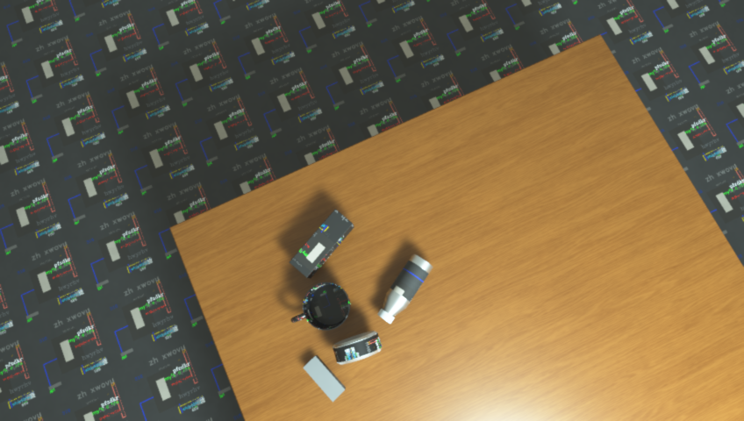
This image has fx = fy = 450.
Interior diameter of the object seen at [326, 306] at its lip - 8.1 centimetres
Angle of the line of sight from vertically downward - 10°
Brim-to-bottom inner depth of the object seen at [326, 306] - 6.6 centimetres
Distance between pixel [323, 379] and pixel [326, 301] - 14.1 centimetres
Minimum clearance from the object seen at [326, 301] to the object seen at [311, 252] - 2.2 centimetres
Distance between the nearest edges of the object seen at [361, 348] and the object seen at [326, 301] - 2.7 centimetres
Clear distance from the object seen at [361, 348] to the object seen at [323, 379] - 2.9 centimetres
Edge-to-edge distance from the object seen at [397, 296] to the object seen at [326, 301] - 5.2 centimetres
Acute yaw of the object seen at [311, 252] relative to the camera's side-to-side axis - 50°
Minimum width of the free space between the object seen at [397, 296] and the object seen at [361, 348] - 2.6 centimetres
